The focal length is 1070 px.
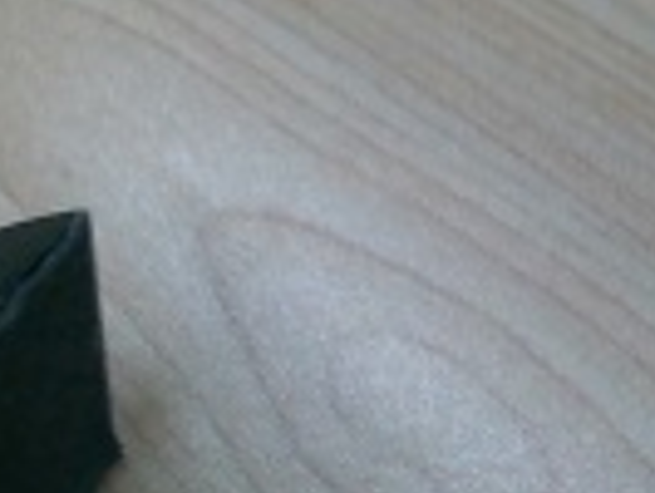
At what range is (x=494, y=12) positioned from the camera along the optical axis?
0.395 feet

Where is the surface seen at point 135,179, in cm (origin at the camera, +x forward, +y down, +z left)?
(11.7, -0.7, 2.0)

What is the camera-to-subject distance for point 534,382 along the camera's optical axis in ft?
0.334

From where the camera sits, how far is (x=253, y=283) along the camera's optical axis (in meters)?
0.110

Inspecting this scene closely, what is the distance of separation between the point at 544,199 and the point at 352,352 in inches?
1.00

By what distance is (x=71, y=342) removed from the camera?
0.084 meters

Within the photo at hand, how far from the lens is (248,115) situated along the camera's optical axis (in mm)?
119

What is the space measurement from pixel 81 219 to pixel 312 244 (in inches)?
1.20

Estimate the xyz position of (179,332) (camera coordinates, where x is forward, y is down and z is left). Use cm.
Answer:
(10.9, 0.8, 1.4)

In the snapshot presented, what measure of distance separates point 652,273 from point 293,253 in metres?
0.036

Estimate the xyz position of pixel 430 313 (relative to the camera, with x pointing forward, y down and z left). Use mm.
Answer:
(106, 6, -11)

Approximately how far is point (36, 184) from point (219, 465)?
0.038 m

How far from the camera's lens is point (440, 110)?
116mm

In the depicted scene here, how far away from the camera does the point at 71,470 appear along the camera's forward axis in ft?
0.283

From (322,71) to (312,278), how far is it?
0.025 m

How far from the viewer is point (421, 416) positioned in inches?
4.00

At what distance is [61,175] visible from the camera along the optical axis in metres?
0.120
